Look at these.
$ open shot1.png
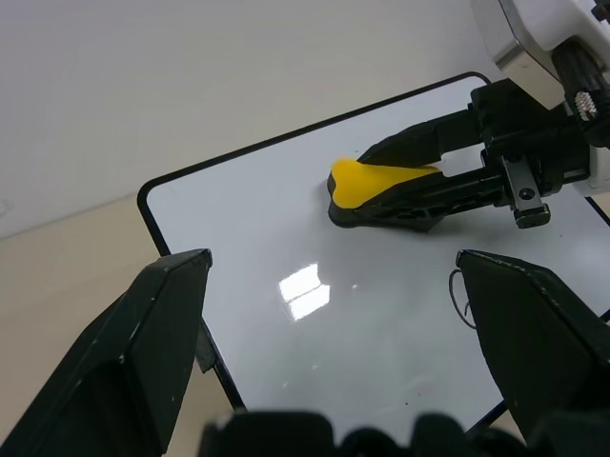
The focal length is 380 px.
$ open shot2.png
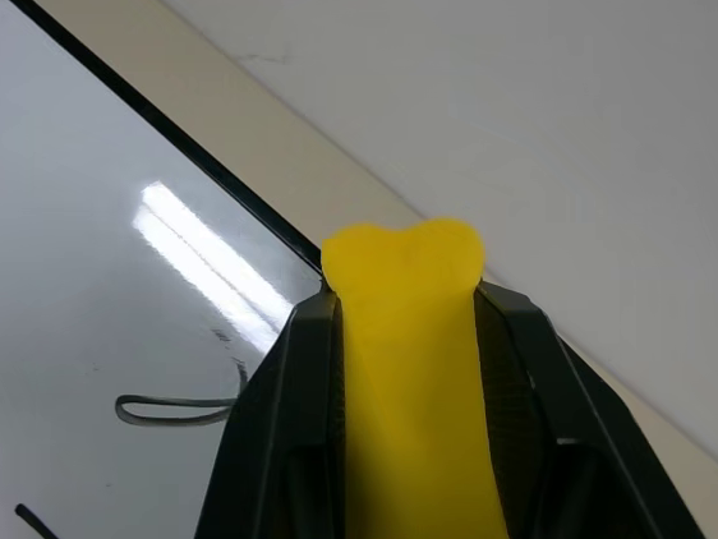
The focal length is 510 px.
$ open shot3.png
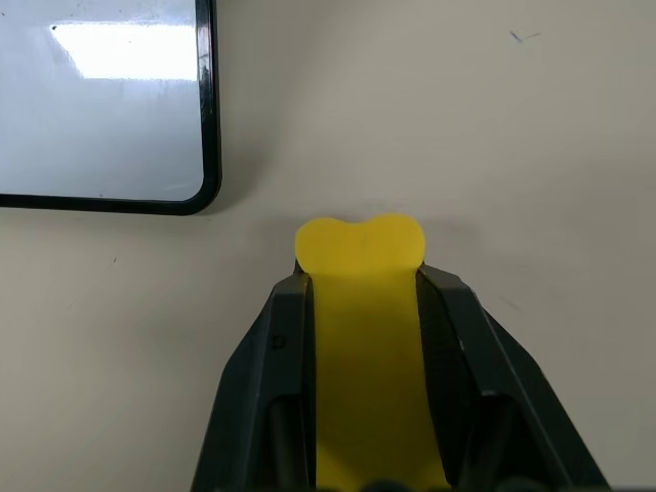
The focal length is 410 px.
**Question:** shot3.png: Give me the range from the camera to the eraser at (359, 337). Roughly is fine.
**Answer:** Roughly 9cm.

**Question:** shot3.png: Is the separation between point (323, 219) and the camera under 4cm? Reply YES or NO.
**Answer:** NO

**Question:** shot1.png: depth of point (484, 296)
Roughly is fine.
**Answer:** I'd estimate 9cm.

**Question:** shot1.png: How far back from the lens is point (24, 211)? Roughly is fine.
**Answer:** Its depth is about 38cm.

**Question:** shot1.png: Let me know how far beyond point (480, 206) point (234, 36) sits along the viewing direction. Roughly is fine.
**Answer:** 20cm behind.

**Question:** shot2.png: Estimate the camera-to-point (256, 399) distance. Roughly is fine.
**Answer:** It's about 7cm away.

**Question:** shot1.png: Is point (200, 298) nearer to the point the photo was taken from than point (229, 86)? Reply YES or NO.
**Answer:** YES

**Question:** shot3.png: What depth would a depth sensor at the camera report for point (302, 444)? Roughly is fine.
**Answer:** Maybe 7cm.

